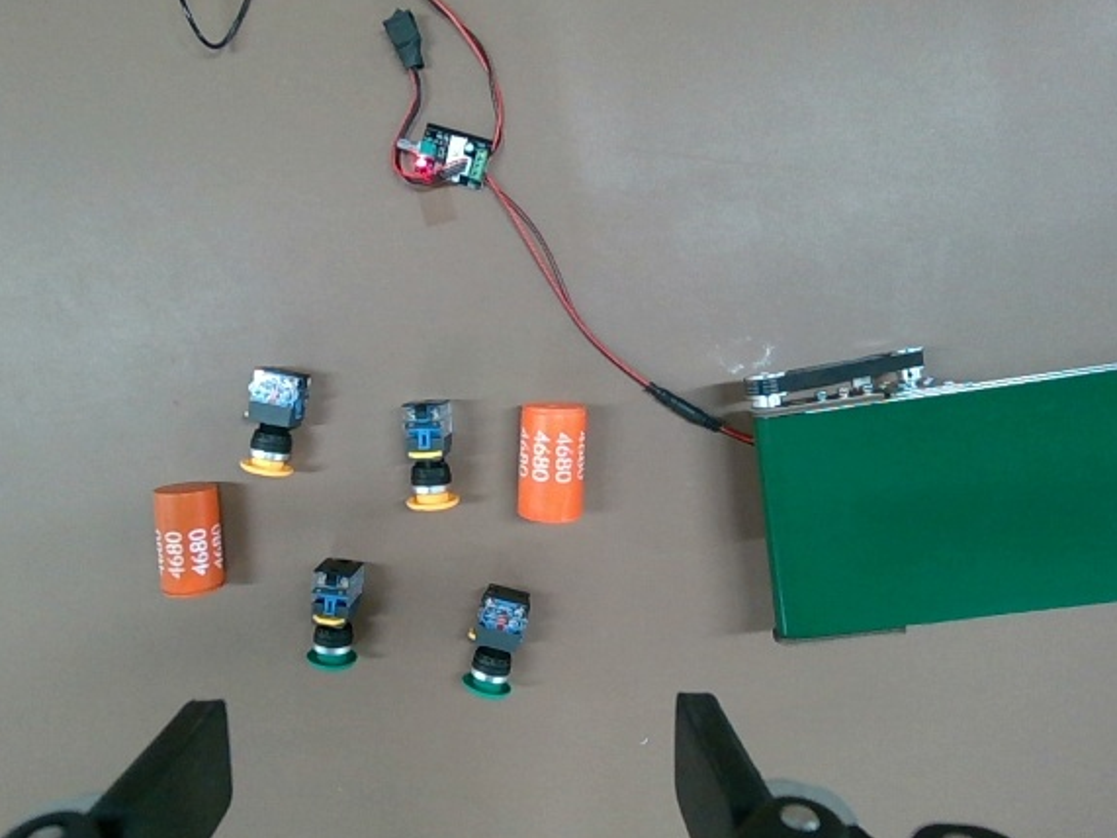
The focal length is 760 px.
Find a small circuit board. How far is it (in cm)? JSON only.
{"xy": [452, 153], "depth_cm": 52.9}
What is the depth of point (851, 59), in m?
0.509
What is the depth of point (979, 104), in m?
0.506
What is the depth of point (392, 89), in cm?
53.7
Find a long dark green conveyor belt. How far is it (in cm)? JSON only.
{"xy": [949, 508], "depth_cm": 47.5}
